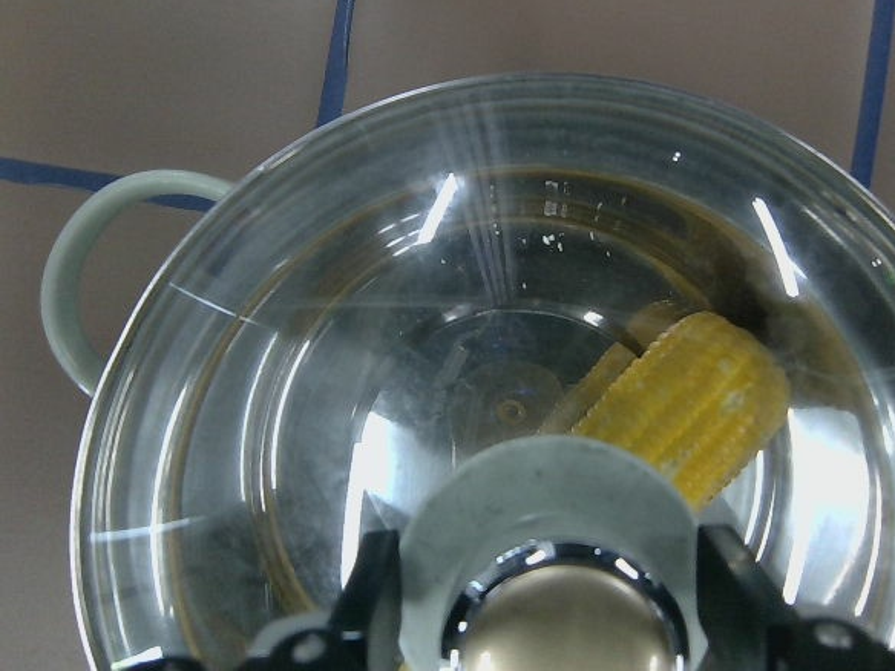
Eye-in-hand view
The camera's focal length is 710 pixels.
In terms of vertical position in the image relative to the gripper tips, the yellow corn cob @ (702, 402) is further up.
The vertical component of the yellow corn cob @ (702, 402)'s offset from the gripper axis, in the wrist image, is 18 millimeters up.
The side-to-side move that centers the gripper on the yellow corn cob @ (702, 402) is 55 millimeters right.
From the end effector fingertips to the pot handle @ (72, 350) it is 140 millimeters.
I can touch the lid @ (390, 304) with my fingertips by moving 50 millimeters left, 46 millimeters up and 107 millimeters forward.
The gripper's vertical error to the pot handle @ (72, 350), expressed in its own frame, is 41 millimeters up.
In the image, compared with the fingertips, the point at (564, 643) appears lower.
